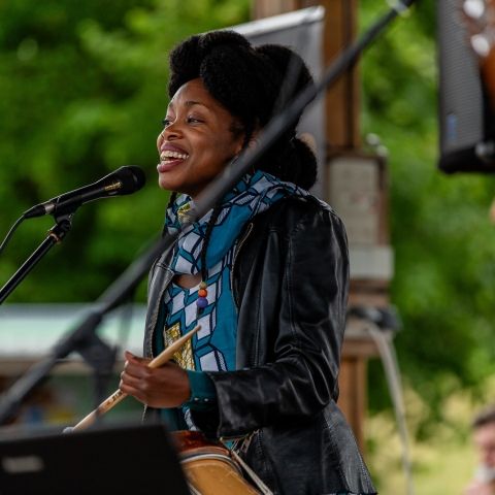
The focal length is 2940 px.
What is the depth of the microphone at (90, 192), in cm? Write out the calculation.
Opposite edges: (25, 219), (141, 168)
Real size parallel to the image plane ≈ 27.5 cm
Size in pixels = √((141 − 25)² + (219 − 168)²) = 127 px
Depth = focal length × real size ÷ size in pixels = 2940 × 27.5 ÷ 127 = 636.6 cm
